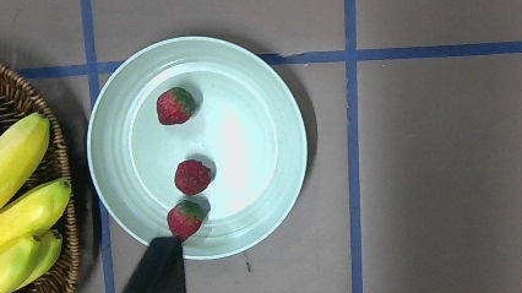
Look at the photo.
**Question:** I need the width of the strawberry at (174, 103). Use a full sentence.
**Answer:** Measured across, the strawberry at (174, 103) comes to 3.1 cm.

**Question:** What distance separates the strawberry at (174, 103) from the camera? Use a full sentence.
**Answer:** The strawberry at (174, 103) is at a depth of 48.5 cm.

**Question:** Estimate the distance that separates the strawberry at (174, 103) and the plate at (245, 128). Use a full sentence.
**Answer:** The strawberry at (174, 103) and the plate at (245, 128) sit about 6.6 cm from each other.

